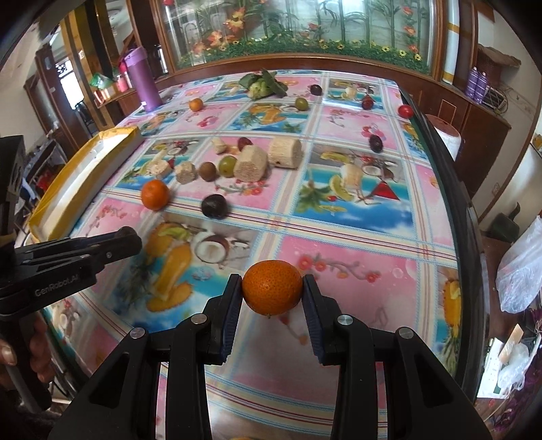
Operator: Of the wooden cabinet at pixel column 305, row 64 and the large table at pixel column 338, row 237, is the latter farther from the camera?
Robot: No.
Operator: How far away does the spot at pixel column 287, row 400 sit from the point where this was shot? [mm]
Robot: Looks like 100 millimetres.
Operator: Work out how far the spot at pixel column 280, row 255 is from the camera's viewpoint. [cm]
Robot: Its depth is about 17.0 centimetres.
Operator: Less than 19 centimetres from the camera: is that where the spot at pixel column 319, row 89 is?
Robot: No.
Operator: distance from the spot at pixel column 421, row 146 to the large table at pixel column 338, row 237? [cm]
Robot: Around 23.4 centimetres.
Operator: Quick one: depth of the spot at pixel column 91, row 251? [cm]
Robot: 11.1 centimetres from the camera.
